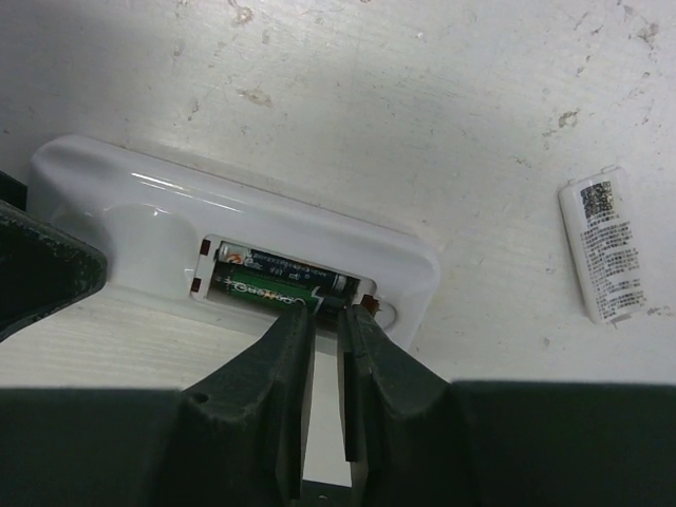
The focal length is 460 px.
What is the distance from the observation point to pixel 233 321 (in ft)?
0.507

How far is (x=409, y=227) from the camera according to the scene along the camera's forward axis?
0.539 ft

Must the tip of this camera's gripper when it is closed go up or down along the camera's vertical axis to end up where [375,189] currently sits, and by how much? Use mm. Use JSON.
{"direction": "up", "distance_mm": 40}

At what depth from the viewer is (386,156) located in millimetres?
154

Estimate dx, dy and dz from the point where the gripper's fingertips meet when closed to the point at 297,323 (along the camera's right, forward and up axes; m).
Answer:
(-0.006, -0.029, 0.000)

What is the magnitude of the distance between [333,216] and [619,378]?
14.5 cm

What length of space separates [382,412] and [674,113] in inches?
6.27

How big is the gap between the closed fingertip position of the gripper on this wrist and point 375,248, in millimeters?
26

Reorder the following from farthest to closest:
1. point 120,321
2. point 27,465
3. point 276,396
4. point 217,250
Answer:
1. point 120,321
2. point 217,250
3. point 276,396
4. point 27,465

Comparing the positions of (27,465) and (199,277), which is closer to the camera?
(27,465)

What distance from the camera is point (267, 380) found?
0.081 meters

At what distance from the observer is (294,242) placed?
0.469 ft

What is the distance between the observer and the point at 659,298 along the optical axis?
0.182 metres

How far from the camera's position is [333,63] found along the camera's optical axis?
0.142 m

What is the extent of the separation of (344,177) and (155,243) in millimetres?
64

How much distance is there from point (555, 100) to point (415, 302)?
8.1 cm

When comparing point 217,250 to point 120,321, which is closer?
point 217,250

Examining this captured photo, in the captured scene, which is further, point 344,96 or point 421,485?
point 344,96

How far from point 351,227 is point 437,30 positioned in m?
0.066

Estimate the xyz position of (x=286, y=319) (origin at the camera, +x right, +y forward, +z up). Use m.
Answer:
(-0.014, 0.122, -0.017)

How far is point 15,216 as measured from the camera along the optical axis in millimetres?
103

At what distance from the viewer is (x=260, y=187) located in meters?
0.155

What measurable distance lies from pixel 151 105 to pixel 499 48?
0.111 metres

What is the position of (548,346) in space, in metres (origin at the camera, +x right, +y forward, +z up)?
(0.086, 0.188, -0.038)

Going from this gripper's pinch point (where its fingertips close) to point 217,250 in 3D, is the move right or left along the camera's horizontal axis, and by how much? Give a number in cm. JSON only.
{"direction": "left", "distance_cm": 3.2}

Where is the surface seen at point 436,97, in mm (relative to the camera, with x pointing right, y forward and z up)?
(32, 148, 50)

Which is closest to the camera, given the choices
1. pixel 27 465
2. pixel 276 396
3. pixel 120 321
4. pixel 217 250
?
pixel 27 465
